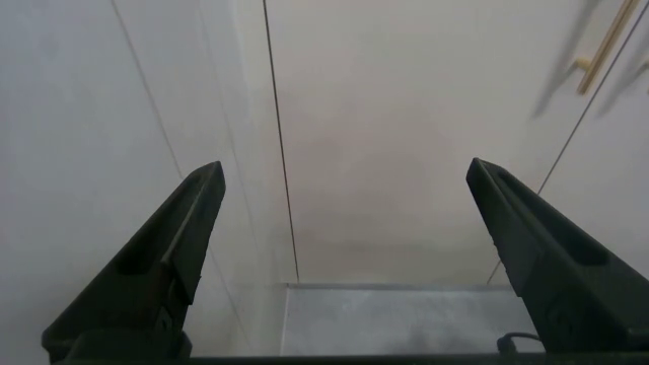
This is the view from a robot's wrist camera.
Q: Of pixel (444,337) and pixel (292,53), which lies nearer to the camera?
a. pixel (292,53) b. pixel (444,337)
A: a. pixel (292,53)
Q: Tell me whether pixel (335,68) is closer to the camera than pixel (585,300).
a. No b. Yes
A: a. No
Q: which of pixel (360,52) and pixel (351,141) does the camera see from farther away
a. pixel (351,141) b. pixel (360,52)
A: a. pixel (351,141)
